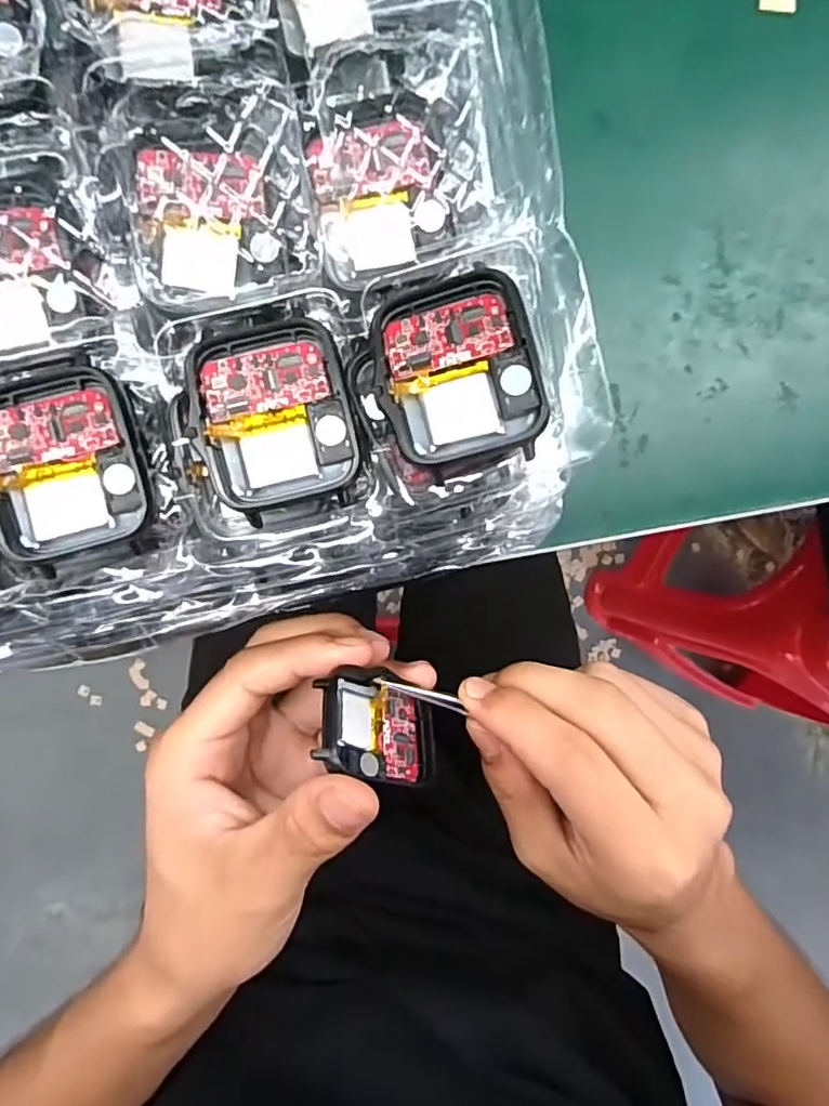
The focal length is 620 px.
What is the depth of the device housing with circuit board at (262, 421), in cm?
15.5
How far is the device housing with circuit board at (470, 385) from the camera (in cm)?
15.0
